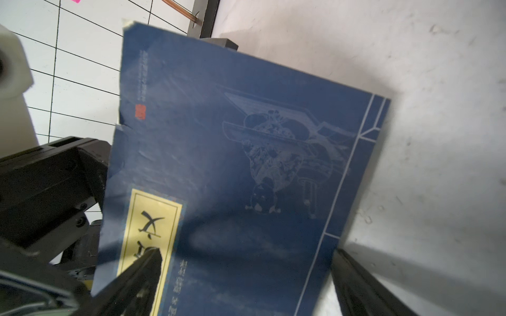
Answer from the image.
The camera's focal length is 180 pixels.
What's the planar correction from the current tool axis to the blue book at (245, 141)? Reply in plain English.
Centering the claw on the blue book means moving it 0.0 in left and 2.2 in up.
